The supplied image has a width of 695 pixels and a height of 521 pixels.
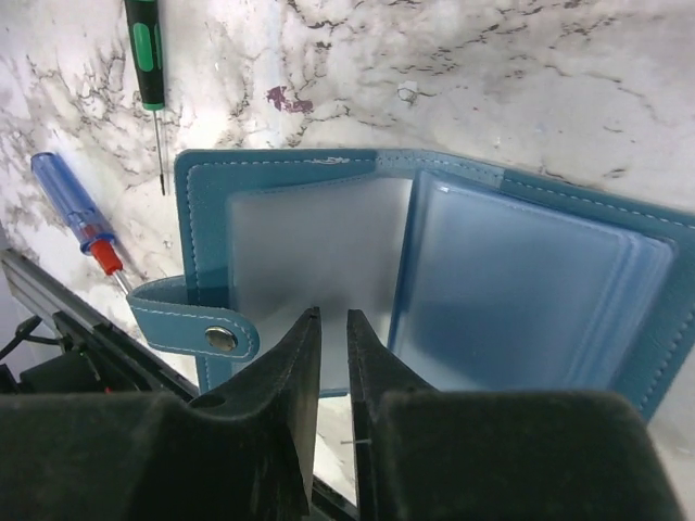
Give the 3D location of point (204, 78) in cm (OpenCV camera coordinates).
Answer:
(-6.8, -8.6, 19.7)

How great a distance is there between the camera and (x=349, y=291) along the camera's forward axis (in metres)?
0.149

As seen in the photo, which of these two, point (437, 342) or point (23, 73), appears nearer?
point (437, 342)

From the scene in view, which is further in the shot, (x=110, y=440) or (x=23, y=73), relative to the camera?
(x=23, y=73)

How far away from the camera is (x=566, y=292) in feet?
0.395

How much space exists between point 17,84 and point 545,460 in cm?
45.4

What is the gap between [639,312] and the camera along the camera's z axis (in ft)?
0.364

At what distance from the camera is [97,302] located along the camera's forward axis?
40.0 centimetres

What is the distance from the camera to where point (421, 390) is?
0.080 metres

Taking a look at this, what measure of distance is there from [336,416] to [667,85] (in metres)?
0.189

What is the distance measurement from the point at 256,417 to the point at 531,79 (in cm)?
10.9

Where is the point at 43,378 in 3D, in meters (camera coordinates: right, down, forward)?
(-0.289, 0.108, 0.395)

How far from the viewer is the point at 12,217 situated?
0.497 meters

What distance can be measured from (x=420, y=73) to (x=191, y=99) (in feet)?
0.418

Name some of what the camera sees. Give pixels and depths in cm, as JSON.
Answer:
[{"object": "teal card holder", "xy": [434, 185], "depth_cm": 13.5}]

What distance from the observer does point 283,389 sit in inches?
3.19

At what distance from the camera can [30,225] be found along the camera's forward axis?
458 millimetres

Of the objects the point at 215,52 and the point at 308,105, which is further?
the point at 215,52
